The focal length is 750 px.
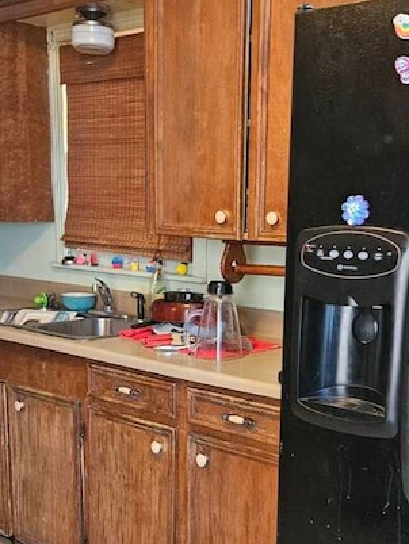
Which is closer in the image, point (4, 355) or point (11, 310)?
point (4, 355)

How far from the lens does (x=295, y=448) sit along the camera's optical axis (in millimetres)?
1720

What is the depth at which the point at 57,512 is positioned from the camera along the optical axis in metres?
2.78

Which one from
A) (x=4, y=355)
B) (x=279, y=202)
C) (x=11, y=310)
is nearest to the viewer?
(x=279, y=202)

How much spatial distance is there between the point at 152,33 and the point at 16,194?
117 cm

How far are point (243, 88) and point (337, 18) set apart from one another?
2.63ft

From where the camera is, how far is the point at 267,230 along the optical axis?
7.86ft

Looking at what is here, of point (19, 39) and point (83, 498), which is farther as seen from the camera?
point (19, 39)

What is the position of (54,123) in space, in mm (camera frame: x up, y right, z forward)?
(673, -687, 3601)

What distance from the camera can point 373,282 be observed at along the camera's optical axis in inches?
60.9

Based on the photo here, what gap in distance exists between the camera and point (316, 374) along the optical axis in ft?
5.63

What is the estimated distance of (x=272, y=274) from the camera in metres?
2.64

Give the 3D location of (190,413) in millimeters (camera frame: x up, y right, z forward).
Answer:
(-440, -44, 2300)

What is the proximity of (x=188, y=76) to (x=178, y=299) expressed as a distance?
826 millimetres

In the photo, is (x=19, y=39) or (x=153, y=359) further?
(x=19, y=39)

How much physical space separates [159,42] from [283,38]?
0.52 m

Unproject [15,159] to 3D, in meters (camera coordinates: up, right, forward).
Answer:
(0.50, -0.85, 3.52)

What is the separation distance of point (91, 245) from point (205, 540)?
1614 millimetres

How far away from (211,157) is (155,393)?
79cm

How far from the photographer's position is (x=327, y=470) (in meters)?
1.66

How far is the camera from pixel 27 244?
3.79 metres

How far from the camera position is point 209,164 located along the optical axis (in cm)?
254

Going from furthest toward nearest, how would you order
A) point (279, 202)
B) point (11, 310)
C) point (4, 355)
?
point (11, 310), point (4, 355), point (279, 202)
